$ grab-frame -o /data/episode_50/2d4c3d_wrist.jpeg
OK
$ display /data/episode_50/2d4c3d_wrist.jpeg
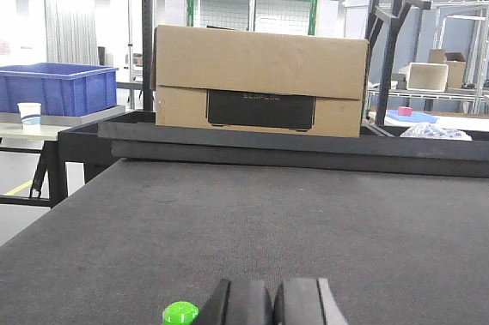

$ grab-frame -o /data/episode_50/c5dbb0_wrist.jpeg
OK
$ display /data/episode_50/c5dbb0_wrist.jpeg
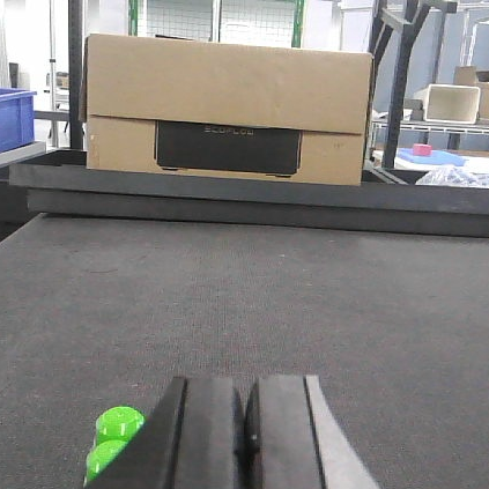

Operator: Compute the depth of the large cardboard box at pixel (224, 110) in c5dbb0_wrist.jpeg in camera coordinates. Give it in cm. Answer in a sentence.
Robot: The large cardboard box at pixel (224, 110) in c5dbb0_wrist.jpeg appears at a camera distance of 91 cm.
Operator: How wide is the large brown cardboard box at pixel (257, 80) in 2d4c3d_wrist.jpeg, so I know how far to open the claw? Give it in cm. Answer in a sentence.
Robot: In reality, the large brown cardboard box at pixel (257, 80) in 2d4c3d_wrist.jpeg is 21 cm wide.
